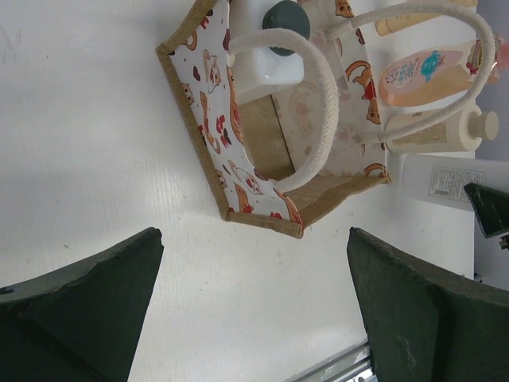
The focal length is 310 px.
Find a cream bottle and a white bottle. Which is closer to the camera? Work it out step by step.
Cream bottle: at (462, 133), depth ~ 43.7 cm
White bottle: at (433, 179), depth ~ 48.4 cm
Comparison: 43.7 < 48.4
Closer: cream bottle
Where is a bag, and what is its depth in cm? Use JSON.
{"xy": [260, 189], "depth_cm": 27.1}
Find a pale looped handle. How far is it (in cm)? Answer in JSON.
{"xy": [285, 39], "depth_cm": 17.0}
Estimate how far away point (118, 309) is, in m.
0.102
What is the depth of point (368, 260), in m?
0.119
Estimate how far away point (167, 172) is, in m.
0.363
